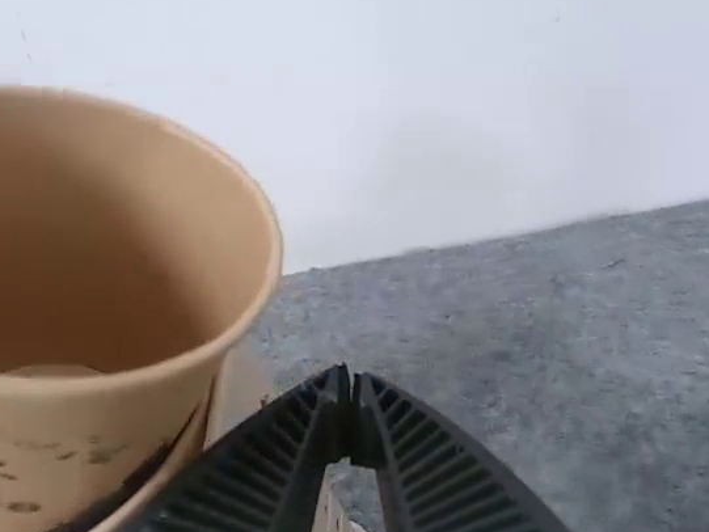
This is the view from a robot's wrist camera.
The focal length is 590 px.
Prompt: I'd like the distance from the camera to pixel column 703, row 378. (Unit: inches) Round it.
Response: Pixel column 703, row 378 sits about 11 inches away.

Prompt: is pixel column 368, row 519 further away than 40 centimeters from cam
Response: nope

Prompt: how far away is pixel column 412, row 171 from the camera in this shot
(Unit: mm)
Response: It's about 393 millimeters away.

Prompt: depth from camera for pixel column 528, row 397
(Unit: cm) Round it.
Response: 30 centimeters from the camera.

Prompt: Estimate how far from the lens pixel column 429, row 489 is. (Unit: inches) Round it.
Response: 4 inches or so.

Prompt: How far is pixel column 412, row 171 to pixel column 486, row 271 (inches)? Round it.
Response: The distance is about 3 inches.

